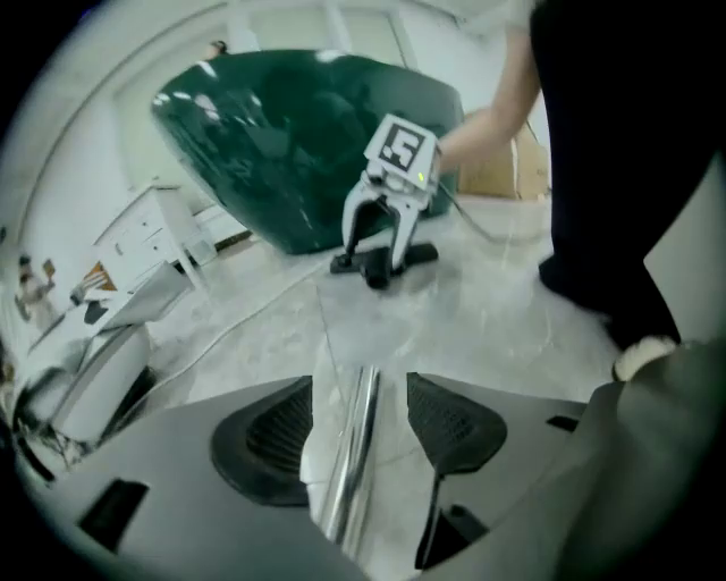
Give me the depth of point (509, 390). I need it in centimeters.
13.1 cm
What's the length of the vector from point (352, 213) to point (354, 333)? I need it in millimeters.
186 mm
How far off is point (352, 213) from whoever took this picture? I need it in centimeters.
26.0 cm
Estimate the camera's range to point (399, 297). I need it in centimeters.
29.2 cm
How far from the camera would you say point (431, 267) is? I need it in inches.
13.8 in
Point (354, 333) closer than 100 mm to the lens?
No
